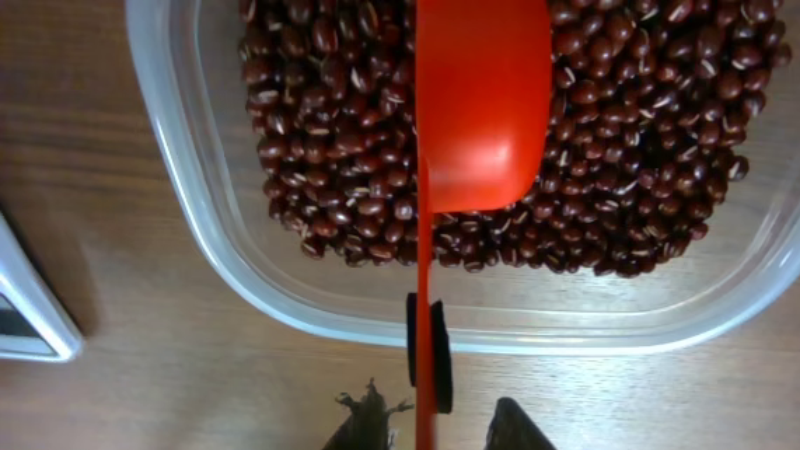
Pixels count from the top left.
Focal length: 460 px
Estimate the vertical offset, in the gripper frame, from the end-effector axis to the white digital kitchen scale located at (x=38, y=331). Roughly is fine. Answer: It's 6cm down.
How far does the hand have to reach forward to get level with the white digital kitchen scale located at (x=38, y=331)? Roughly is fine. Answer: Roughly 12cm ahead of the tips.
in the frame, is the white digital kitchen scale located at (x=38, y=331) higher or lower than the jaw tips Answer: In the frame, the white digital kitchen scale located at (x=38, y=331) appears higher than the jaw tips.
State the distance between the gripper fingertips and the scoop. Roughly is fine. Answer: Close to 8cm.
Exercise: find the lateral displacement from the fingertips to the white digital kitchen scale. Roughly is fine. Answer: Close to 21cm left.
